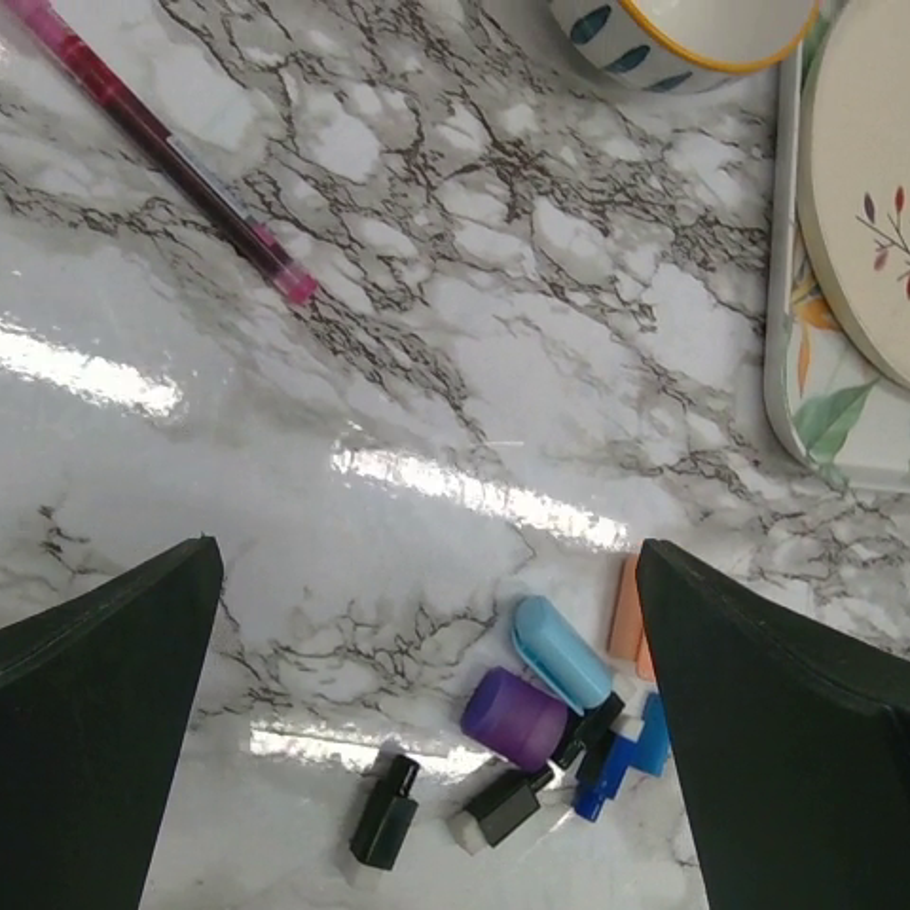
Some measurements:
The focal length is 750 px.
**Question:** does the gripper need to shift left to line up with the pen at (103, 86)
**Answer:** yes

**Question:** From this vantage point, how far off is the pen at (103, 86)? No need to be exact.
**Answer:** About 8 in.

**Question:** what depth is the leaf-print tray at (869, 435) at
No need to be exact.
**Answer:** Depth: 14 in.

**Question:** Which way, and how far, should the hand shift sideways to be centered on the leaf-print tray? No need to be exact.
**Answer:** 8 in to the right or so.

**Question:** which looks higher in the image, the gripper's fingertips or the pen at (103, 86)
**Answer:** The pen at (103, 86) is higher in the image.

